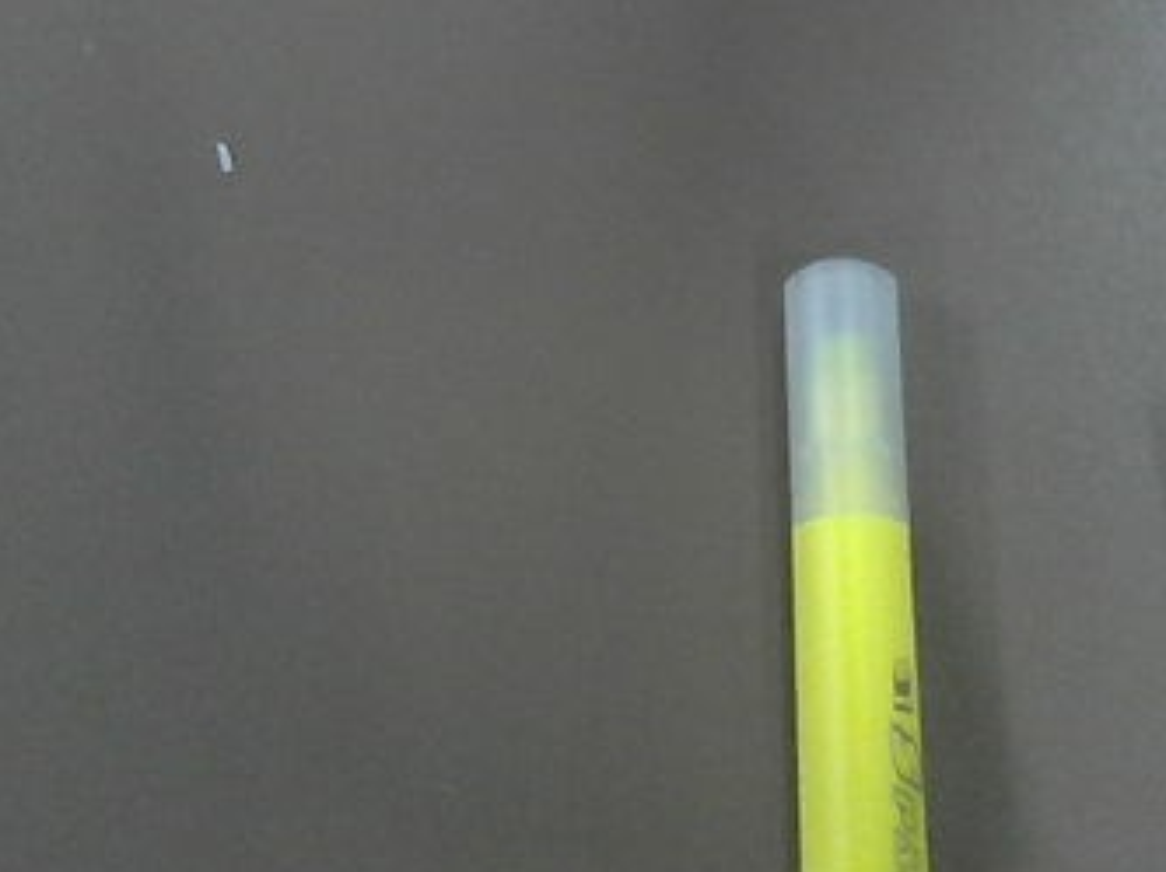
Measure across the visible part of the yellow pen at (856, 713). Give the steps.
Physical size: about 1.5 cm
Opposite edges: (800, 715), (919, 711)
Size in pixels = sqrt((919 - 800)^2 + (715 - 711)^2) = 119 px
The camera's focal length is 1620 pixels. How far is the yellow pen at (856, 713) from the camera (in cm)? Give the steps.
Depth = focal length * physical size / size in pixels = 1620 * 1.5 / 119 = 20.4 cm
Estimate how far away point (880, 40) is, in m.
0.246
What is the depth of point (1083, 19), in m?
0.245
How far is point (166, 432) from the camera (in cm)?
23.4
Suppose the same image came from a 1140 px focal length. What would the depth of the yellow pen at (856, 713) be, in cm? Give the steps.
Depth = focal length * physical size / size in pixels = 1140 * 1.5 / 119 = 14.4 cm
